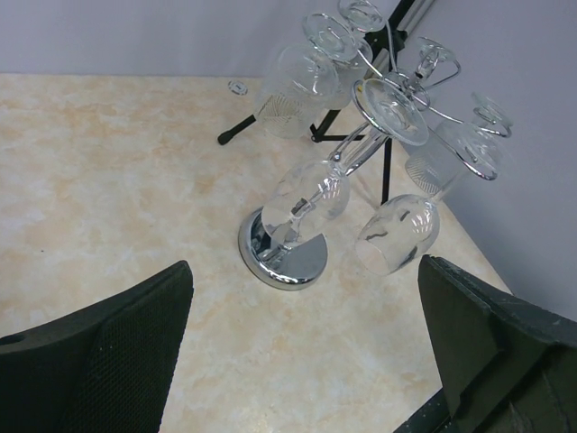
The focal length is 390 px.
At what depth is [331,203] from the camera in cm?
39.9

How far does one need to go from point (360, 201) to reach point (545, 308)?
19.30 inches

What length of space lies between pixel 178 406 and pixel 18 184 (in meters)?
0.34

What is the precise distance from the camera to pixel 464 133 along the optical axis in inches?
13.53

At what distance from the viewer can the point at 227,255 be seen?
22.75 inches

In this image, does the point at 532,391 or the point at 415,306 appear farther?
the point at 415,306

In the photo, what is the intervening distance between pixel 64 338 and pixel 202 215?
530 millimetres

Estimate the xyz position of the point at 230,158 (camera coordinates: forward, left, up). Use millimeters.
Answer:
(689, 101, 102)

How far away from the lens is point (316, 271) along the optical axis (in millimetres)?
606

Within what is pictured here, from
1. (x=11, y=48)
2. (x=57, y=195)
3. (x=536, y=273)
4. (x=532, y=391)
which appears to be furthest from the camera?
(x=536, y=273)

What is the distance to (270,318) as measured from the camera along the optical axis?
549mm

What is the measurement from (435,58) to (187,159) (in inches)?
16.63

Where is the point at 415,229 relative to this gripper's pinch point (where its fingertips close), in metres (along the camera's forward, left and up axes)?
(0.234, -0.118, 0.006)

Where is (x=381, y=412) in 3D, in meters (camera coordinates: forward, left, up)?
(0.537, -0.131, -0.275)

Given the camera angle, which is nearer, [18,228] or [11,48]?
[18,228]

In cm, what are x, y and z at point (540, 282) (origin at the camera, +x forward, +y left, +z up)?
(82.5, -55.7, -14.6)

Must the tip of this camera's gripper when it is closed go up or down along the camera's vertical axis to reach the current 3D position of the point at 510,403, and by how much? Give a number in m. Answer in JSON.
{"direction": "down", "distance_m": 0.021}

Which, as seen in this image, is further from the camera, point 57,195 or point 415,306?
point 415,306

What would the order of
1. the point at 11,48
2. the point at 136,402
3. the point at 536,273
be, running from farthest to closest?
the point at 536,273 → the point at 11,48 → the point at 136,402

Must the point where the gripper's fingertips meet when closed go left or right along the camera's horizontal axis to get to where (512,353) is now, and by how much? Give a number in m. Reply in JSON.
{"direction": "right", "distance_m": 0.039}

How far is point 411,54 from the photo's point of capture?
970 mm

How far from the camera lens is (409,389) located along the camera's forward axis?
22.67 inches

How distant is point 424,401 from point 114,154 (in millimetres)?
594

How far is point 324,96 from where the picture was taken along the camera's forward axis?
0.38 m

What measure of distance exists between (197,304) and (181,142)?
0.28m

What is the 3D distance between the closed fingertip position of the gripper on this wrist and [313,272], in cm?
45.8

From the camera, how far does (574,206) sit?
74.3 centimetres
